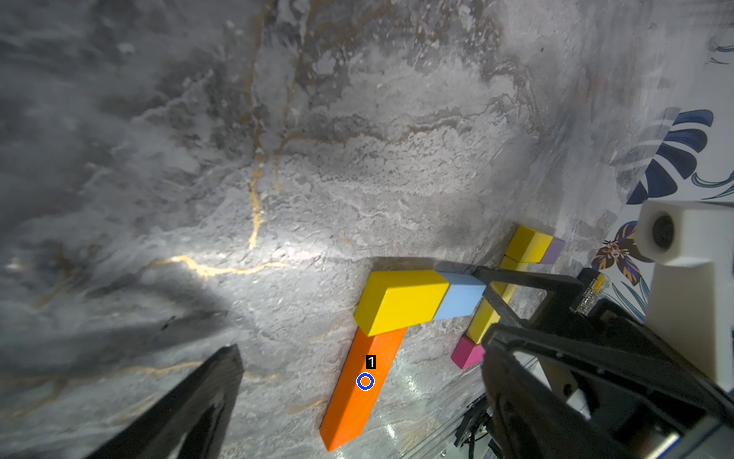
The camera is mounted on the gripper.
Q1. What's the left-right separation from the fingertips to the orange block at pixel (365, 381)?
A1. 0.3 centimetres to the right

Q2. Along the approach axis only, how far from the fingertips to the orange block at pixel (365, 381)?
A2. Roughly 3.8 centimetres

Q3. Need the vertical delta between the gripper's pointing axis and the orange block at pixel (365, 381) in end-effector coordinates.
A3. 7.1 centimetres down

